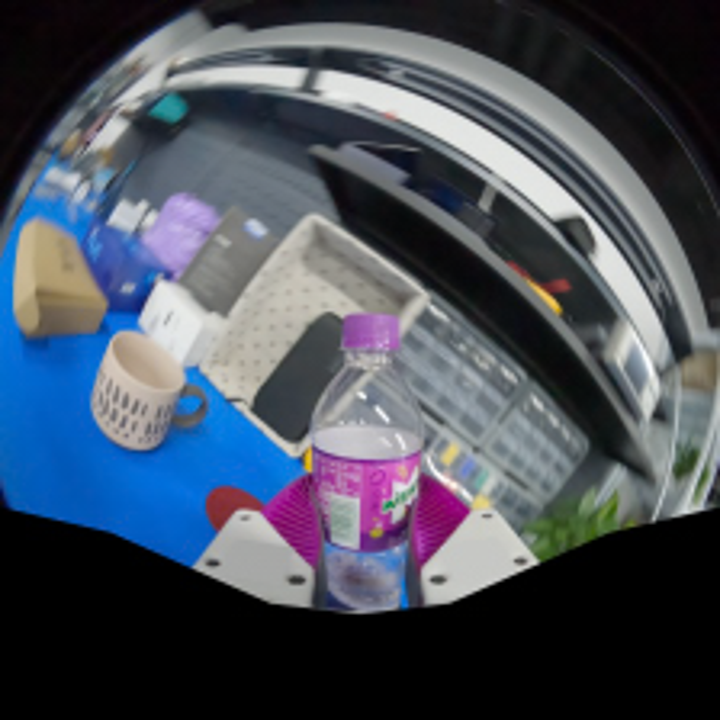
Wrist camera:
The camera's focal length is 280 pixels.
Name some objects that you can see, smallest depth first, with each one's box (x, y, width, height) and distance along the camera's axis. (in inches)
beige mug: [90, 331, 119, 119]; 7.1 in
red round object: [206, 485, 58, 45]; 9.6 in
white box: [138, 280, 87, 86]; 15.5 in
purple plastic bag: [141, 193, 81, 87]; 18.4 in
dark gray box: [180, 209, 100, 106]; 18.8 in
fabric storage basket: [199, 215, 232, 241]; 20.0 in

